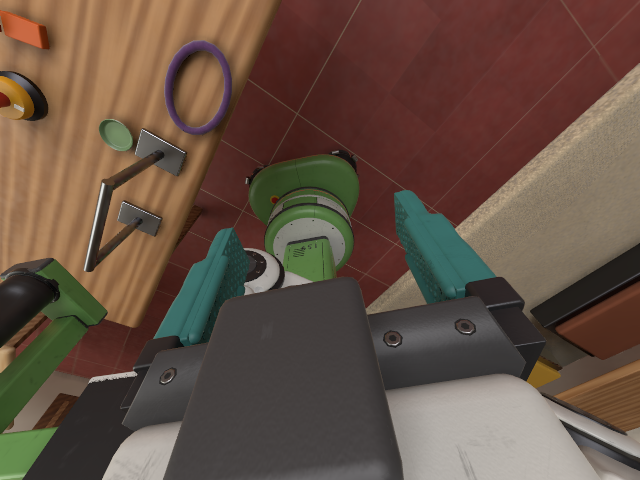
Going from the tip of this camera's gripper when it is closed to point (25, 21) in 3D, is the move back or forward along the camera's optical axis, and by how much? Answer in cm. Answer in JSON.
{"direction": "forward", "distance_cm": 30.2}

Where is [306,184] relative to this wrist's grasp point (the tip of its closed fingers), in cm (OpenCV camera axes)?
(-6.1, -25.3, 105.7)

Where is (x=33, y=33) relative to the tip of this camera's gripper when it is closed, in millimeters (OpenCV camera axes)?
(-515, -366, 311)

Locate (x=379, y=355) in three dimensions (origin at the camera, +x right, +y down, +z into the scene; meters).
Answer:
(0.014, 0.028, 0.063)

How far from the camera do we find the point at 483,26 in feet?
3.625

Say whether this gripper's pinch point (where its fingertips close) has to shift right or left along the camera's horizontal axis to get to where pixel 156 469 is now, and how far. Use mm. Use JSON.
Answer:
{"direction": "left", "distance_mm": 31}

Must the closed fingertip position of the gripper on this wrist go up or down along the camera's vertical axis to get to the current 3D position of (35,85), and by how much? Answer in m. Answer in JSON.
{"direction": "up", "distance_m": 0.307}

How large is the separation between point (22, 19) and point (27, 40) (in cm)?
3.1

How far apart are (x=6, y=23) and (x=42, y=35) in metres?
0.052

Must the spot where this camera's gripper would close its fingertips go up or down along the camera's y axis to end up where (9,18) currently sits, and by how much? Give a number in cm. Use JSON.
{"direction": "up", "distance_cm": 38.3}

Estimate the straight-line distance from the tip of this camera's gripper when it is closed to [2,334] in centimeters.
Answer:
32.3

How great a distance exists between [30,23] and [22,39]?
36 mm

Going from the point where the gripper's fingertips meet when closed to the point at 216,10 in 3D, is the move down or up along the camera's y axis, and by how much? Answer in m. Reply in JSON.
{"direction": "up", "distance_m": 0.409}

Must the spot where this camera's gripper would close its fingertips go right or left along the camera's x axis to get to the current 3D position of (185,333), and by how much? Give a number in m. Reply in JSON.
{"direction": "left", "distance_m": 0.047}

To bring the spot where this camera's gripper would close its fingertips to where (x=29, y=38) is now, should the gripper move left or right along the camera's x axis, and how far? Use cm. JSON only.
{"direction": "left", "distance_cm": 52.6}

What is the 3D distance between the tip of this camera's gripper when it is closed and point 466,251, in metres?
0.084

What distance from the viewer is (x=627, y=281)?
78.0cm

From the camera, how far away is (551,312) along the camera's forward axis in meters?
0.902

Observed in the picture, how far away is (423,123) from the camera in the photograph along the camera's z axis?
4.326ft

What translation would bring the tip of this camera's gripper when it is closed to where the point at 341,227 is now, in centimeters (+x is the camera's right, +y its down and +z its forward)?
(9.1, -4.5, 91.3)
